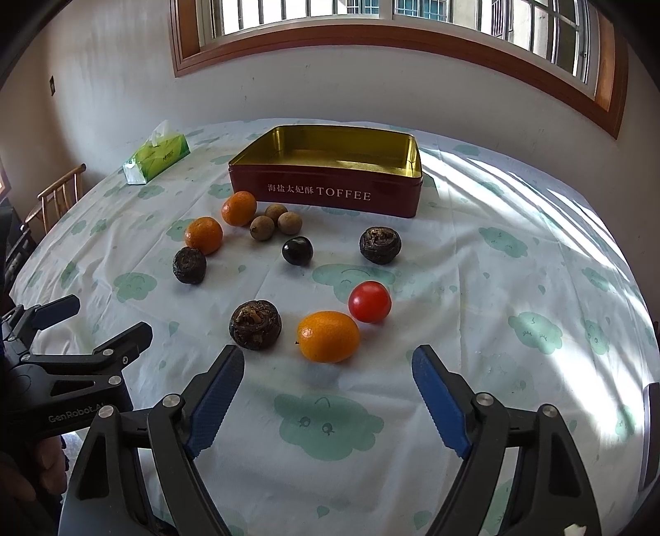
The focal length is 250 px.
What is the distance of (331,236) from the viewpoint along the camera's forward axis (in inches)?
10.00

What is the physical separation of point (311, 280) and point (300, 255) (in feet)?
0.078

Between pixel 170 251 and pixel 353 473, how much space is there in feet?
0.915

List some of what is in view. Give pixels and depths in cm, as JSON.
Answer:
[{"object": "dark plum", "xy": [297, 250], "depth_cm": 21.7}, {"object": "cherry tomato", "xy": [370, 302], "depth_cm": 17.3}, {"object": "small orange", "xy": [328, 336], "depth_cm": 15.1}, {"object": "open red toffee tin", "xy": [330, 193], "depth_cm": 27.4}]

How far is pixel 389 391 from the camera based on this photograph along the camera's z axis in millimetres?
154

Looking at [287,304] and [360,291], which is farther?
[287,304]

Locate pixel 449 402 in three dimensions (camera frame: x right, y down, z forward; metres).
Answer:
(0.041, 0.042, 0.073)

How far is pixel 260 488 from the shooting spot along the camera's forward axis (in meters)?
0.112

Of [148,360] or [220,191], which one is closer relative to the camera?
[148,360]

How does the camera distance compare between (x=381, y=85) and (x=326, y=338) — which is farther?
(x=381, y=85)

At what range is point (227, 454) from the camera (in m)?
0.125

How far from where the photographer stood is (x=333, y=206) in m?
0.286

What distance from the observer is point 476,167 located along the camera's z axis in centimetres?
39.2

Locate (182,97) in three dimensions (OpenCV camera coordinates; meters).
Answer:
(-0.582, -0.722, 0.689)

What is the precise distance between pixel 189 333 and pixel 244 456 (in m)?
0.107

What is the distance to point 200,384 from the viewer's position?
0.079 meters

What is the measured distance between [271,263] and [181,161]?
413 mm

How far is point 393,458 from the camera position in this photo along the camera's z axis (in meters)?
0.125
